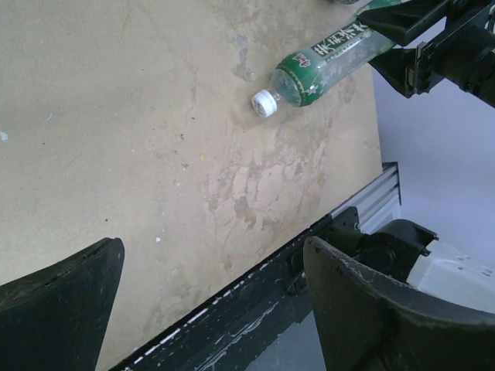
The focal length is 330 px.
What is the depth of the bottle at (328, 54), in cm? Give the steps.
Real span ≈ 5.2 cm
Edges: (319, 41), (344, 77)
Apparent span = √((344 − 319)² + (77 − 41)²) = 44 px
Distance = focal length × real span ÷ apparent span = 330 × 5.2 ÷ 44 = 39.0 cm
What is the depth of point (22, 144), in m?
0.26
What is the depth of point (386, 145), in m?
0.72
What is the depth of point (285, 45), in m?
0.47
